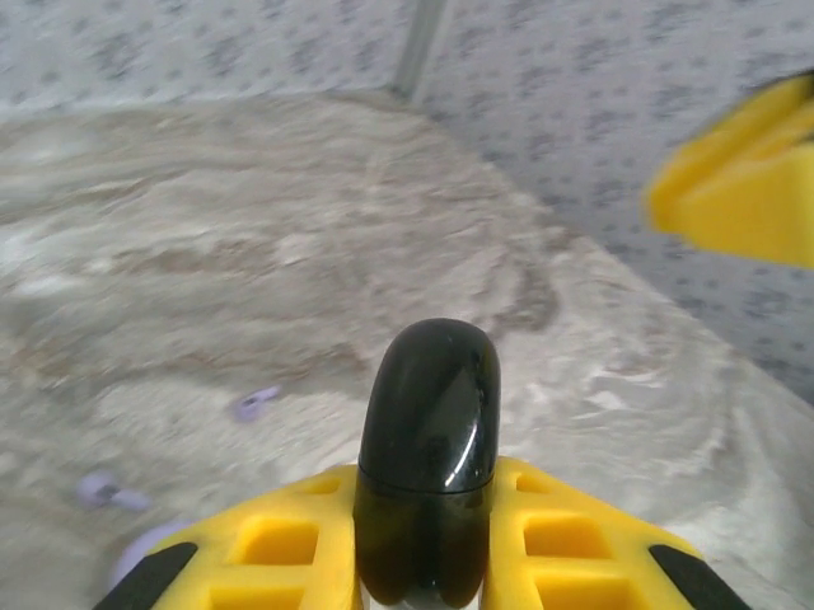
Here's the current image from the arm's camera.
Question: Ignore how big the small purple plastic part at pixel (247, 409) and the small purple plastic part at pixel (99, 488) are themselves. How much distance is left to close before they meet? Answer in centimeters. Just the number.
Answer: 6.4

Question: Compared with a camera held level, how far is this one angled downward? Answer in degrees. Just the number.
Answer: 41

